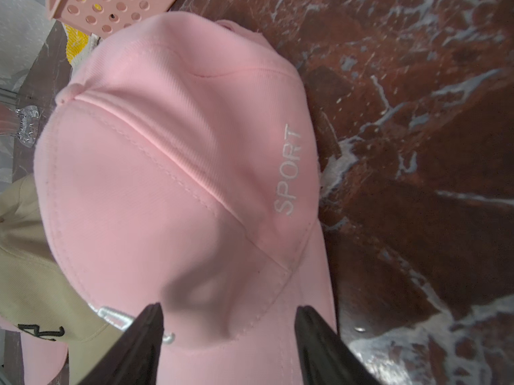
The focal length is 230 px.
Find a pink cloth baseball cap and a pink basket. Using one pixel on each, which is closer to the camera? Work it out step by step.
Pink cloth baseball cap: at (177, 182), depth ≈ 9.6 cm
Pink basket: at (98, 7), depth ≈ 22.1 cm
Depths: 9.6 < 22.1
Closer: pink cloth baseball cap
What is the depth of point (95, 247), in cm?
10.2
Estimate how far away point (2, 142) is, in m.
0.695
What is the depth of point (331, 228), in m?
0.130
